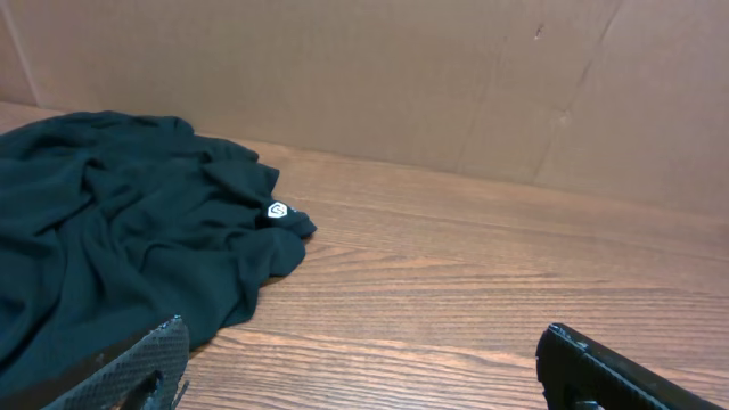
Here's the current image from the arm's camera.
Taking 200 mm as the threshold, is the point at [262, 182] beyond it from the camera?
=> Yes
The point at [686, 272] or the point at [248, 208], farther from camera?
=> The point at [686, 272]
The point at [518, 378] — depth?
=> Around 298 mm
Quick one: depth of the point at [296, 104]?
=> Around 566 mm
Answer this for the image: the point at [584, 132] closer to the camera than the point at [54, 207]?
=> No
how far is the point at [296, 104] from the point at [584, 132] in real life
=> Around 475 mm
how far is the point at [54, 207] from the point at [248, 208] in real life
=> Around 152 mm
